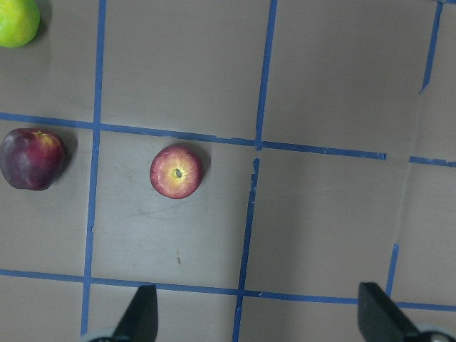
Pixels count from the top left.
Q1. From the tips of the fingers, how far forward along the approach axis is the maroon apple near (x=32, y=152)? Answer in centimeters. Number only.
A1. 27.0

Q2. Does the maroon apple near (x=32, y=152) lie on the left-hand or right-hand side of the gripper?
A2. left

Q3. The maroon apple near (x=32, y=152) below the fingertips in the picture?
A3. no

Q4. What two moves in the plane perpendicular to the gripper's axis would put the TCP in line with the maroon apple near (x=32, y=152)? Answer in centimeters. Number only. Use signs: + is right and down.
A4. [-26.9, -5.2]

